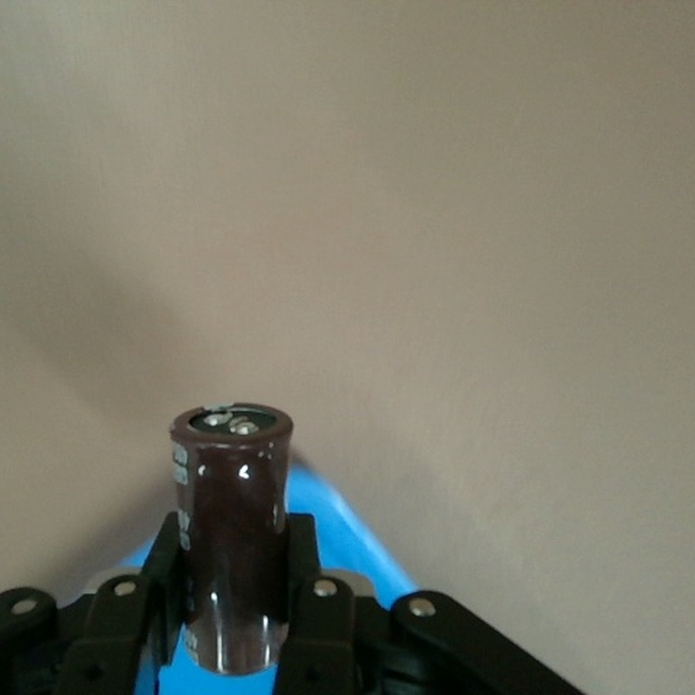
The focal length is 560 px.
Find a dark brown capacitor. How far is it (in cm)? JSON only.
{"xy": [232, 493], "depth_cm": 12.3}
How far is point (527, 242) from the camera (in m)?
0.265
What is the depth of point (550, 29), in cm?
25.4
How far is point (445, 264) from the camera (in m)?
0.263
